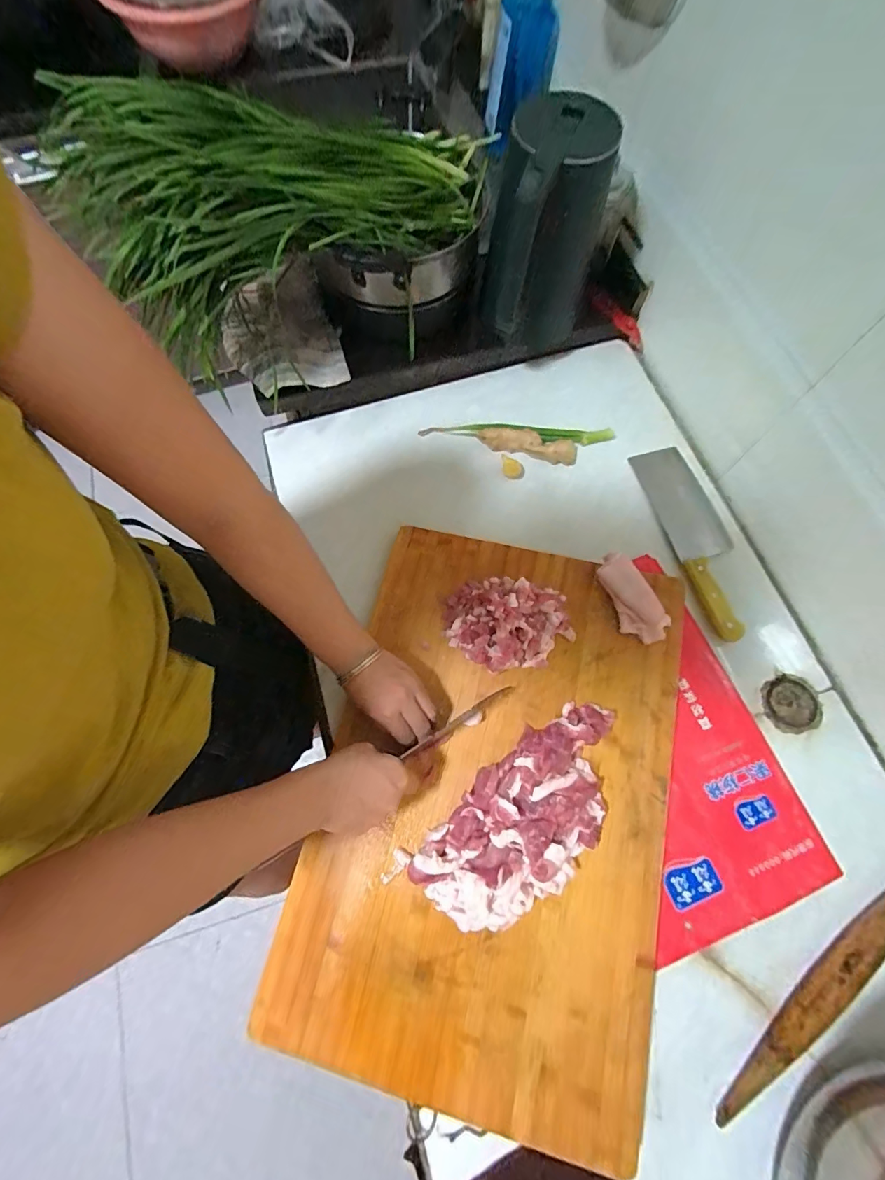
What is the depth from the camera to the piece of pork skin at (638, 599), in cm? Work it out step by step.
Edges: (607, 556), (658, 642)
Actual span across the view ≈ 11.8 cm
Apparent span = √((658 - 607)² + (642 - 556)²) = 100 px
Focal length ≈ 450 px
Depth = focal length · actual span / apparent span = 450 · 11.8 / 100 = 53.1 cm
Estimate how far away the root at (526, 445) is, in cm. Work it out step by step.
Edges: (475, 434), (577, 455)
Actual span across the view ≈ 14.9 cm
Apparent span = √((577 - 475)² + (455 - 434)²) = 104 px
Depth = focal length · actual span / apparent span = 450 · 14.9 / 104 = 64.5 cm
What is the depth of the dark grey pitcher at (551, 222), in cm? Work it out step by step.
Edges: (577, 92), (525, 350)
Actual span across the view ≈ 35.5 cm
Apparent span = √((577 - 525)² + (350 - 92)²) = 263 px
Depth = focal length · actual span / apparent span = 450 · 35.5 / 263 = 60.7 cm
